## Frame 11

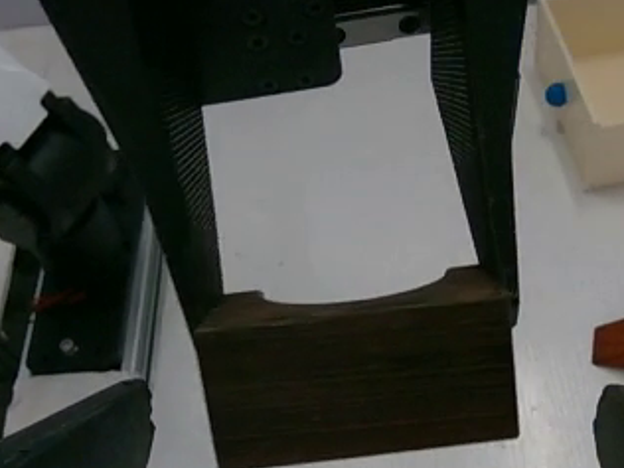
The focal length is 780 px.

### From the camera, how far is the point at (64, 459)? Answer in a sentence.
That's 115 mm.

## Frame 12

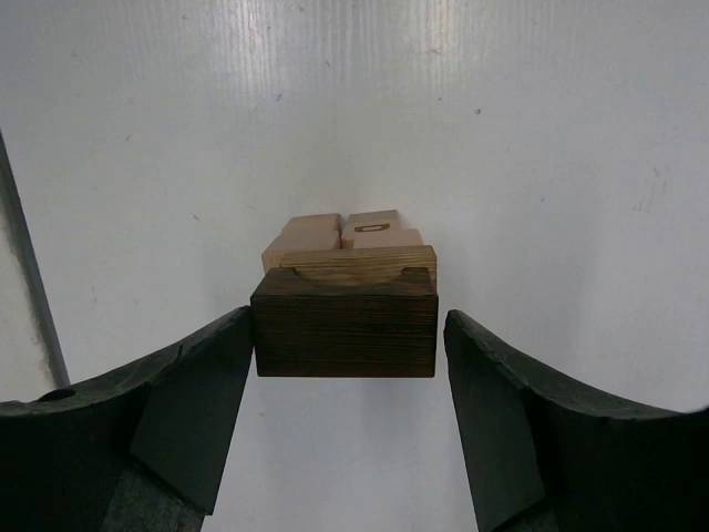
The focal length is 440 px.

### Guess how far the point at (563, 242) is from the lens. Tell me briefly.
264 mm or so.

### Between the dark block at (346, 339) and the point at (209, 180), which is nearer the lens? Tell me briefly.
The dark block at (346, 339), by the look of it.

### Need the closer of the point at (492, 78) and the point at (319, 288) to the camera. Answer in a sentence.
The point at (319, 288) is nearer.

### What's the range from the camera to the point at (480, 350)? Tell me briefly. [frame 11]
Close to 144 mm.

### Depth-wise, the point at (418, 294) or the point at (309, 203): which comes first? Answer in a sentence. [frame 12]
That's the point at (418, 294).

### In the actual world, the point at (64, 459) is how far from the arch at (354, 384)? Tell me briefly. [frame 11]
About 55 mm, straight-line.

